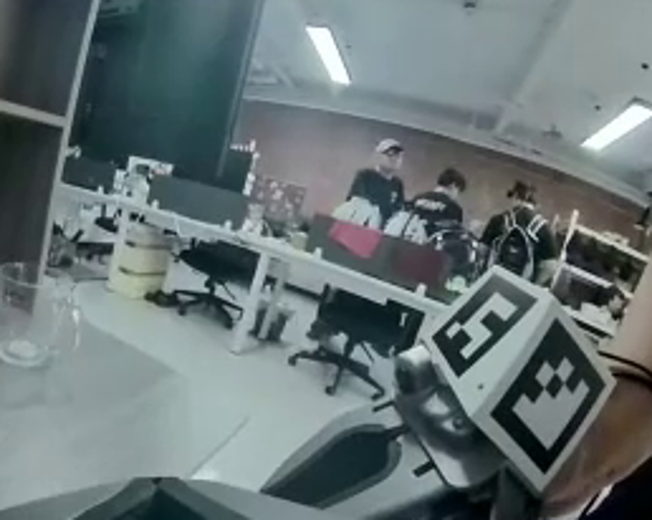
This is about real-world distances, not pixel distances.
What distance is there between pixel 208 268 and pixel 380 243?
1.322m

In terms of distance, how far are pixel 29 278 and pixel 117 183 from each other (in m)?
2.884

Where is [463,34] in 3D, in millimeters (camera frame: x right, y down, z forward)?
(1316, -1905, 3312)

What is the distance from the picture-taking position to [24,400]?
0.253m

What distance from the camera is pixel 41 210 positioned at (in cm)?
39.5

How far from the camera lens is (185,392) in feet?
1.338

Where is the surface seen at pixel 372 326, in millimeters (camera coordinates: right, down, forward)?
(297, 409, 2487)

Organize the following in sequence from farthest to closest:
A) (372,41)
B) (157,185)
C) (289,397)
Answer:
(372,41)
(157,185)
(289,397)

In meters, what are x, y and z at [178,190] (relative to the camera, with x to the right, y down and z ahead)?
(-1.016, -0.519, 2.569)

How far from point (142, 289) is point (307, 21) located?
9.973ft

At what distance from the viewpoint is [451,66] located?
397.1 cm

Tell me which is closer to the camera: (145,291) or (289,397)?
(289,397)

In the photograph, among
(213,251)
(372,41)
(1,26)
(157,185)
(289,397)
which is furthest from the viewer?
(372,41)

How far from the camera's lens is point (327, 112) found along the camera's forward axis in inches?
189.50

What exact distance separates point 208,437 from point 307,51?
4.676 meters

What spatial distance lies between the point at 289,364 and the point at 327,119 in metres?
3.248

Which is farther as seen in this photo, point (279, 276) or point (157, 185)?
point (279, 276)

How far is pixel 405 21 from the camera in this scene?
3.328m

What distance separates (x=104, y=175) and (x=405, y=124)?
3551mm

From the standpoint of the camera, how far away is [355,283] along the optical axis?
2.339m

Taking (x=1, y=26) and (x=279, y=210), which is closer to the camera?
(x=1, y=26)

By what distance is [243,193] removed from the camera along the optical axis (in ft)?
8.273

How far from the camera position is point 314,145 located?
481.7cm
